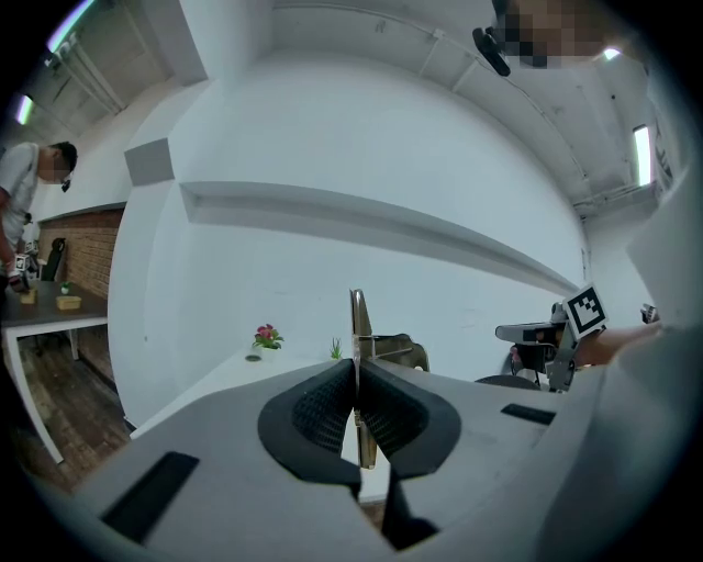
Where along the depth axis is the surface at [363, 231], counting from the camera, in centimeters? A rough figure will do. 85 centimeters
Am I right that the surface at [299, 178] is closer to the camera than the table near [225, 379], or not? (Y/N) N
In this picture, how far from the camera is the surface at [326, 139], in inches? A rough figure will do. 26 inches
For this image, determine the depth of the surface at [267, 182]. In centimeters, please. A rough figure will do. 61 centimeters
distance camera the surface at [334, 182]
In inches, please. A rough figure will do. 26 inches
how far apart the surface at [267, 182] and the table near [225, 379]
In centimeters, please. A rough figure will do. 79 centimeters
